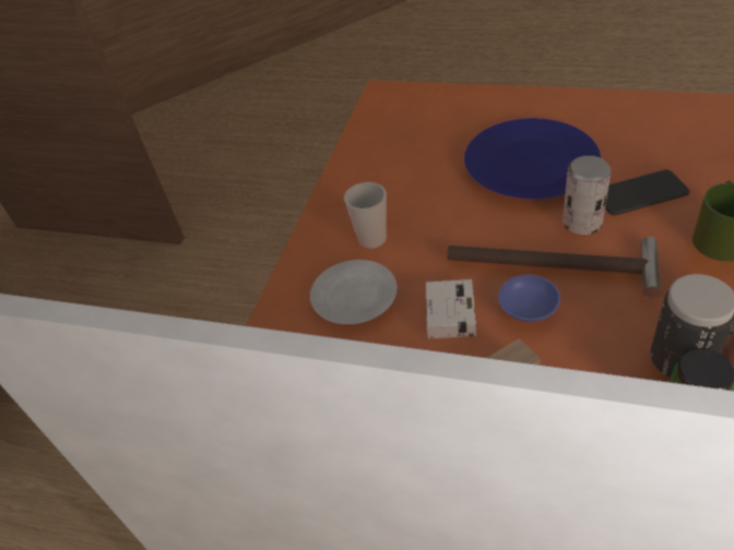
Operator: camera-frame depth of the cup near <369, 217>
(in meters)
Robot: The distance from the camera to the cup near <369, 217> is 1.1 meters.
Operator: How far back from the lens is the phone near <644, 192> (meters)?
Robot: The distance between the camera and the phone near <644, 192> comes out to 1.2 meters.
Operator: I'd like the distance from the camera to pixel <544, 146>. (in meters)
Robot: Measured from the camera, pixel <544, 146> is 1.3 meters away.
